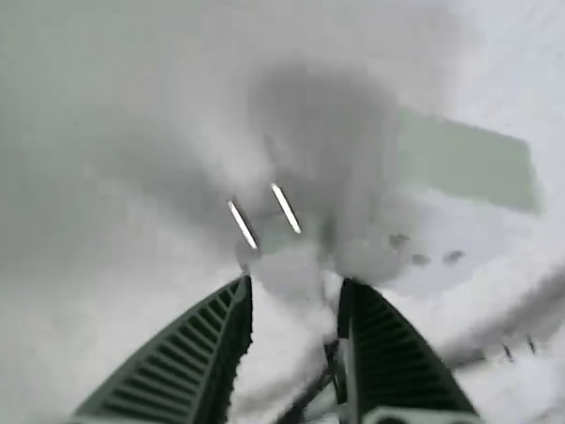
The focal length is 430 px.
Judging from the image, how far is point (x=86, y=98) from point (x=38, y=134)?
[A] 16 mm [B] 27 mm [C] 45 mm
[A] 16 mm
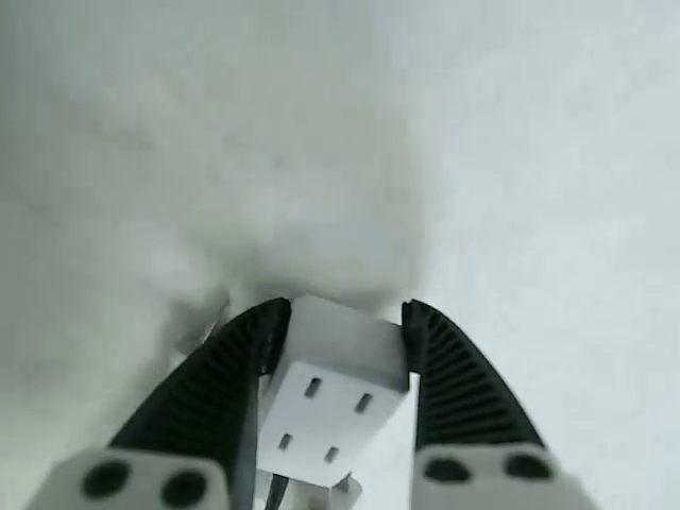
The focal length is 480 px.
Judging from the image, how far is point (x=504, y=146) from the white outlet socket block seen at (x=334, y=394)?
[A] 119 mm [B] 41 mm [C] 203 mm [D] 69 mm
[D] 69 mm
